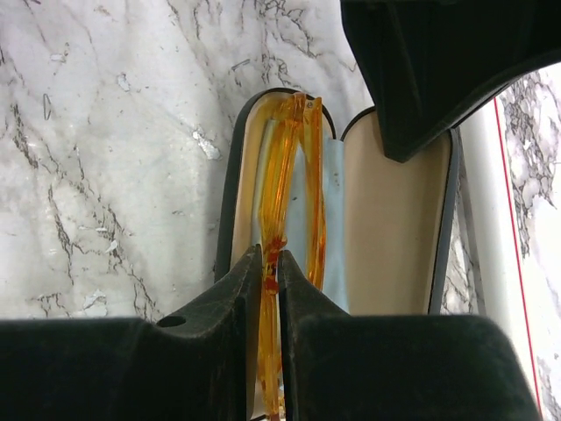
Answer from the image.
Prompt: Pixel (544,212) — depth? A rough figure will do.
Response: 27 centimetres

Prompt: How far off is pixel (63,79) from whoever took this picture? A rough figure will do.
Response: 16 centimetres

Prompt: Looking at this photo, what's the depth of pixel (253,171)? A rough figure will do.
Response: 16 centimetres

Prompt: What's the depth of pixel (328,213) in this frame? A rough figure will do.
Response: 17 centimetres

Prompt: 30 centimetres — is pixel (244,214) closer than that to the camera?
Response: Yes

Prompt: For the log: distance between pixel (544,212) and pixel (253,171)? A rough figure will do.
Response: 25 centimetres

